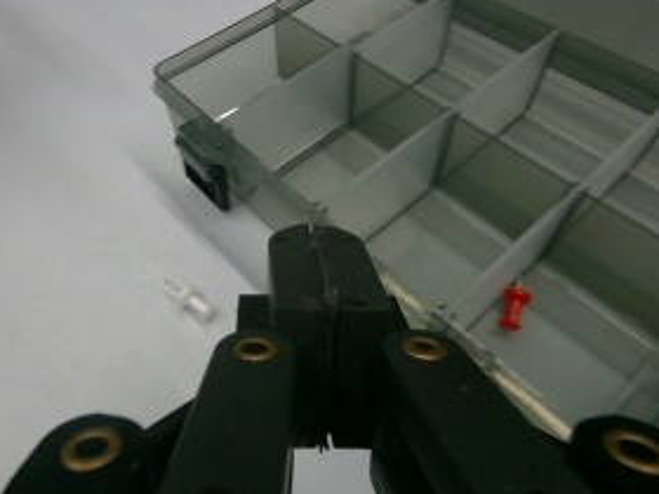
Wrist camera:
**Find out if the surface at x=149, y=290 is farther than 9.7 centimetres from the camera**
yes

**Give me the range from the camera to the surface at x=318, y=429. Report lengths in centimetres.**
The camera is 8 centimetres from the surface at x=318, y=429.

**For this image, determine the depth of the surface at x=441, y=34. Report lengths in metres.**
It's about 0.24 metres away.

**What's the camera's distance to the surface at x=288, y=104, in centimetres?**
Roughly 19 centimetres from the viewpoint.

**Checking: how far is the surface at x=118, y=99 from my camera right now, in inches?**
Somewhere near 10 inches.

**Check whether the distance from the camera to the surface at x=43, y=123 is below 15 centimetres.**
no

